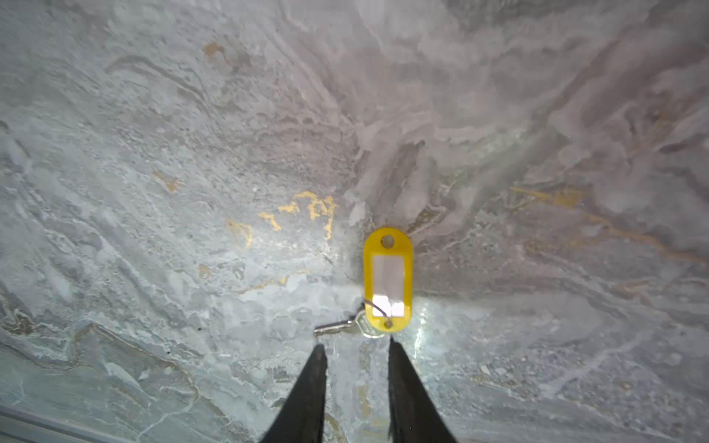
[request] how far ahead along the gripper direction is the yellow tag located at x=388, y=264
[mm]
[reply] Roughly 32 mm
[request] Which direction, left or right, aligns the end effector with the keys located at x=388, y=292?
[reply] Right
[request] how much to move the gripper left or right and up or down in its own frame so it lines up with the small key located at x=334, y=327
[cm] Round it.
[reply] Left by 1 cm, then down by 2 cm
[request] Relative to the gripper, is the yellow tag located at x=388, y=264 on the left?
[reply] No
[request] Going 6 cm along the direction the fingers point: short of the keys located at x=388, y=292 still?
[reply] No
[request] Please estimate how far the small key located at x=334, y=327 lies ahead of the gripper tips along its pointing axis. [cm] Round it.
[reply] Roughly 3 cm
